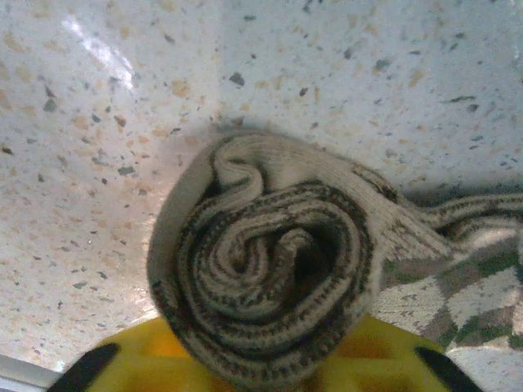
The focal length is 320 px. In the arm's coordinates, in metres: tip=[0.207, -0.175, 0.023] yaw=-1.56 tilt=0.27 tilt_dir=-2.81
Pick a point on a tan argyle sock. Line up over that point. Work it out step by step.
Tan argyle sock: at (261, 278)
Going straight down, the gripper lands at: (261, 268)
Offset right in the image ≈ -0.001 m
Offset up in the image ≈ 0.025 m, ignoring height (the point only appears below the landing spot because of the viewpoint)
Image right, in the arm's axes = (cos(yaw), sin(yaw)) = (cos(-1.56), sin(-1.56)) = (0.011, -1.000)
Image up, in the arm's axes = (-sin(yaw), cos(yaw)) = (1.000, 0.011)
Move = offset right × image right + offset up × image up = -0.001 × (0.011, -1.000) + 0.025 × (1.000, 0.011) = (0.025, 0.001) m
Target = tip + move = (0.207, -0.175) + (0.025, 0.001) = (0.232, -0.174) m
Distance to move = √(0.025² + 0.001²) = 0.025 m
Lined up before moving (within 0.02 m)? 0.025 ≥ 0.02, so no
